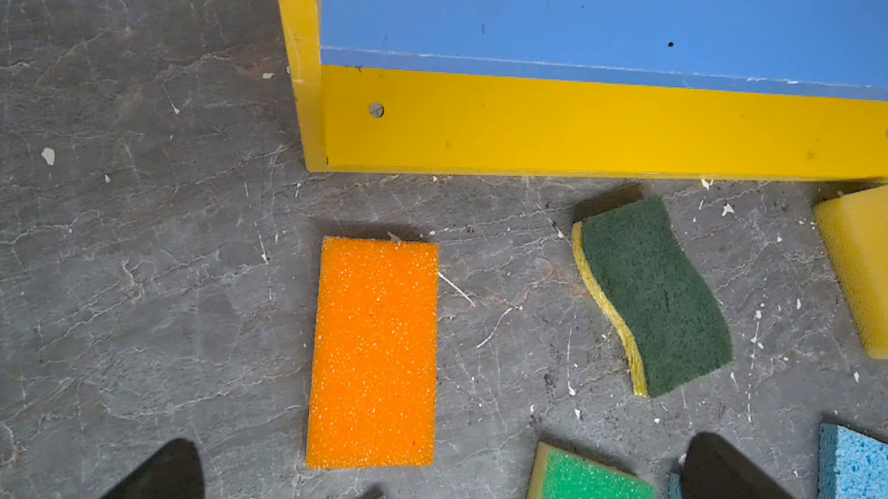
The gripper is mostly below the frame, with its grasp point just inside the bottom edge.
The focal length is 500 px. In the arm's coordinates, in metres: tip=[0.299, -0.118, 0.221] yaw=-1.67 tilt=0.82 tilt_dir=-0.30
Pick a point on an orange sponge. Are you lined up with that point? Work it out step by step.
Orange sponge: at (374, 350)
Spot straight below the gripper: (373, 408)
Gap right in the picture: about -0.002 m
Gap up in the picture: about 0.029 m
Picture right, in the arm's axes = (cos(yaw), sin(yaw)) = (cos(-1.67), sin(-1.67)) = (-0.099, -0.995)
Picture up, in the arm's axes = (-sin(yaw), cos(yaw)) = (0.995, -0.099)
Move = gap right * picture right + gap up * picture up = -0.002 * (-0.099, -0.995) + 0.029 * (0.995, -0.099) = (0.029, -0.001) m
Goal = tip + move = (0.299, -0.118) + (0.029, -0.001) = (0.328, -0.119) m
Distance to move = sqrt(0.029^2 + (-0.001)^2) = 0.029 m
Lined up (within 0.02 m)? 0.029 >= 0.02, so no
